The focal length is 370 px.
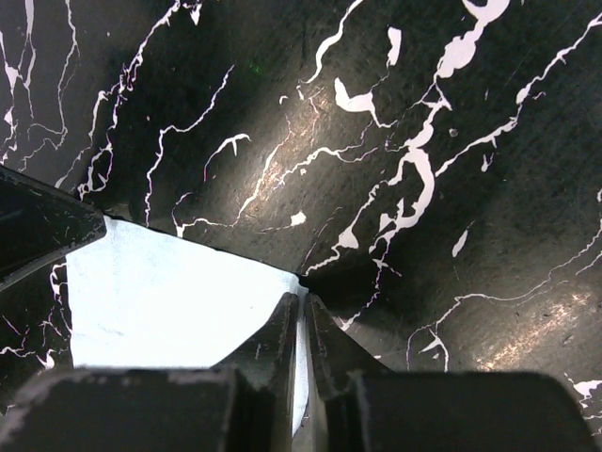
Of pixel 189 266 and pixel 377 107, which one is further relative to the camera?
pixel 189 266

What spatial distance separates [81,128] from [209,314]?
102 millimetres

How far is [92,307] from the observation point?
197 millimetres

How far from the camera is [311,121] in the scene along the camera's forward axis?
13.1cm

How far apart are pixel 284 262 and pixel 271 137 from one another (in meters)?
0.050

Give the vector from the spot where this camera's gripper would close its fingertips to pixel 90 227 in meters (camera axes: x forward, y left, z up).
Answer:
(0.010, 0.091, 0.020)

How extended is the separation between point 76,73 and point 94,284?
0.102 m

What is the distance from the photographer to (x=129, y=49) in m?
0.145

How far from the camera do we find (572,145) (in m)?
0.109

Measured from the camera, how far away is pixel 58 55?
15.6cm

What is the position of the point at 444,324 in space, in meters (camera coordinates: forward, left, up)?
(0.139, -0.053, -0.036)

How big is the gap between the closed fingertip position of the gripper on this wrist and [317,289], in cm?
0.9

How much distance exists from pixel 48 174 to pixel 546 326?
225 millimetres

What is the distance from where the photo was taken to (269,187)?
5.68 inches

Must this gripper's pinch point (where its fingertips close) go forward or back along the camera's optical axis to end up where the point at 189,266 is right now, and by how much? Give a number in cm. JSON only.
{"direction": "forward", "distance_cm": 1.9}

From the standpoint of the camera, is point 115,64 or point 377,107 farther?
point 115,64

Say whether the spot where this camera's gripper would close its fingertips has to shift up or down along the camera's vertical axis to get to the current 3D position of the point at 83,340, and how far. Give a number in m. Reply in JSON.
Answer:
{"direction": "down", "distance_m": 0.043}

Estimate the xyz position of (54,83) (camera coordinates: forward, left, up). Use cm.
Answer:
(16.2, 11.1, 6.5)

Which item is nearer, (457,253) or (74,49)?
(457,253)

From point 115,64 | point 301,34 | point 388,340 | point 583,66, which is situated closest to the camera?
point 388,340

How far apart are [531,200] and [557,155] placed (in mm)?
15

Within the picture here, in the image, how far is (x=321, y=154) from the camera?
0.134 meters

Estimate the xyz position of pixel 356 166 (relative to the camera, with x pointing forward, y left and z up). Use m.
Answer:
(0.131, -0.019, 0.023)

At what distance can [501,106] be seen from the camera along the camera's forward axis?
11.2cm

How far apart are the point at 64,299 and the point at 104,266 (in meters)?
0.042

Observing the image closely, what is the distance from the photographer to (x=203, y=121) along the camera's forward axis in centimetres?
14.5

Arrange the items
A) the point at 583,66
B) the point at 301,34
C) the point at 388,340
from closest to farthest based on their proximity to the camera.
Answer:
the point at 388,340
the point at 583,66
the point at 301,34
